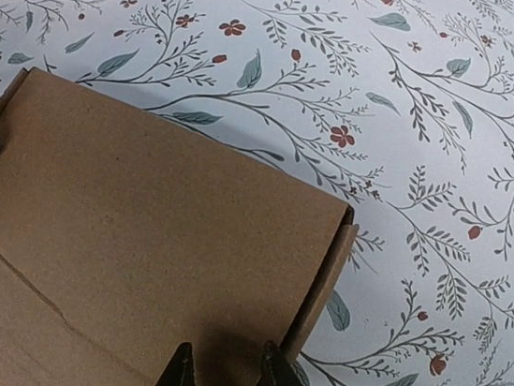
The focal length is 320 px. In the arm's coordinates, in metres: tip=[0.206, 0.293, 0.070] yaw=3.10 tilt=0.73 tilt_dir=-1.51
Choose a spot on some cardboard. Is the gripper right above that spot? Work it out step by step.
Cardboard: pixel (120, 238)
Going straight down, the gripper lands at: (227, 351)
Error right in the picture ≈ -0.040 m
Error up in the picture ≈ 0.040 m
Picture right, in the arm's axes = (cos(yaw), sin(yaw)) = (cos(3.10), sin(3.10)) = (-0.999, 0.042)
Picture up, in the arm's axes = (-sin(yaw), cos(yaw)) = (-0.042, -0.999)
Move = error right × picture right + error up × picture up = -0.040 × (-0.999, 0.042) + 0.040 × (-0.042, -0.999) = (0.038, -0.042) m
Goal = tip + move = (0.206, 0.293) + (0.038, -0.042) = (0.244, 0.251) m
Distance to move = √(0.038² + (-0.042)²) = 0.057 m
Lined up (within 0.02 m)? 0.057 ≥ 0.02, so no
